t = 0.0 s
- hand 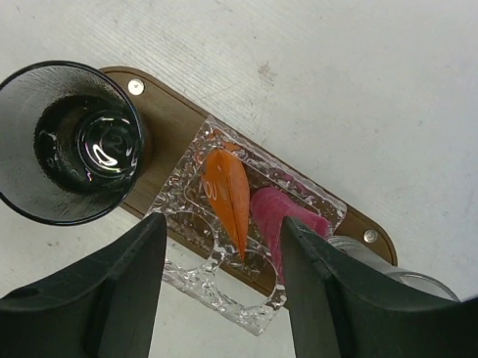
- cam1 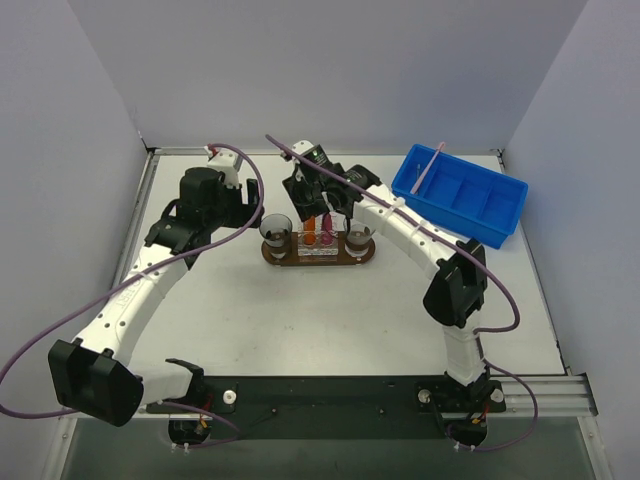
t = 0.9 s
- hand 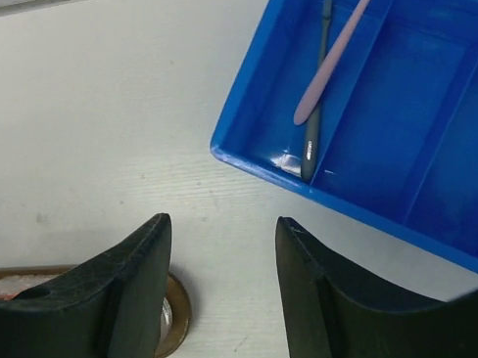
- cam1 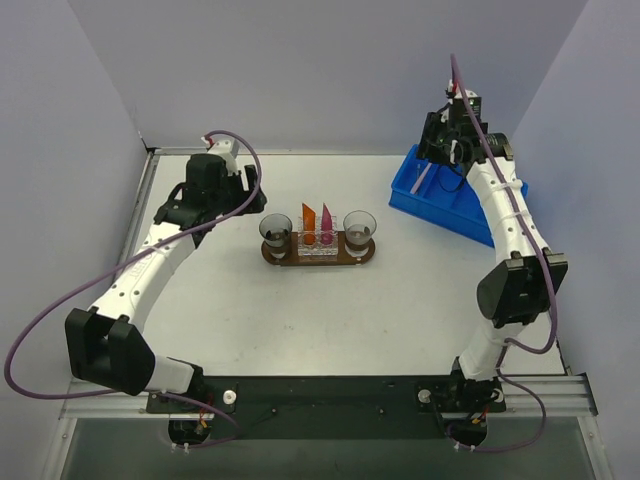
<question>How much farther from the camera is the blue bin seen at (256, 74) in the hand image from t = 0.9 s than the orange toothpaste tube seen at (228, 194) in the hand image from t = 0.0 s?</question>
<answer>16.7 cm.</answer>
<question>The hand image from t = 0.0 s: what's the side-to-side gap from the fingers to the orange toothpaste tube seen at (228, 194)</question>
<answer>Right by 0.3 cm.</answer>
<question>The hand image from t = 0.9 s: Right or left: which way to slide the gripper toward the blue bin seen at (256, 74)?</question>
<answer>Right.</answer>
